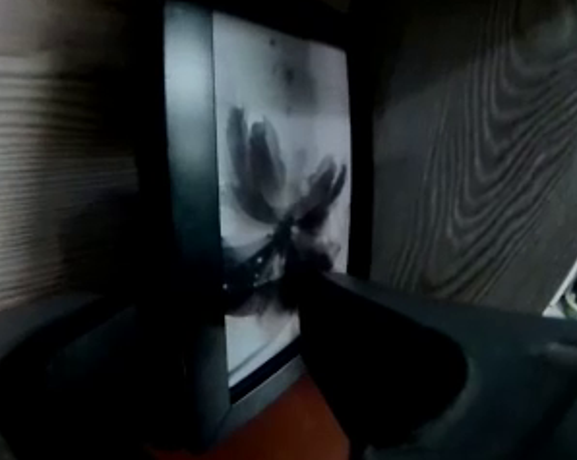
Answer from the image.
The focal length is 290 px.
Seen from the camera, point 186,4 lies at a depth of 2 inches.
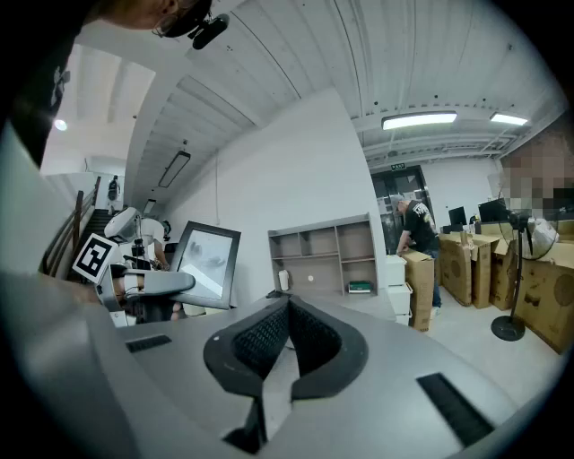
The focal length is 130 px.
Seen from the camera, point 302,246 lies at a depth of 45 inches.
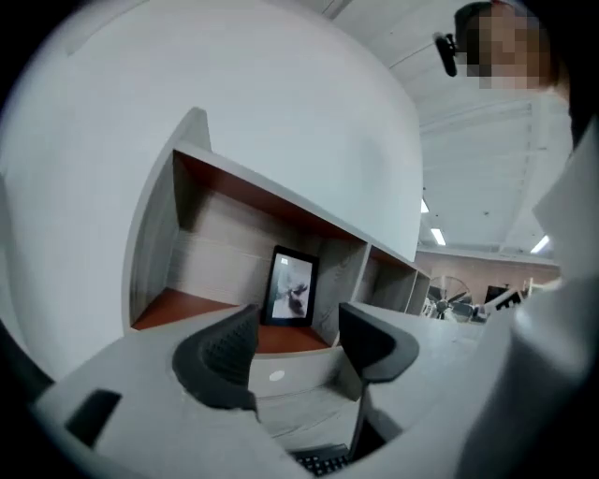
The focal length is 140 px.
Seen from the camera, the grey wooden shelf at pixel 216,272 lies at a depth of 10 inches.
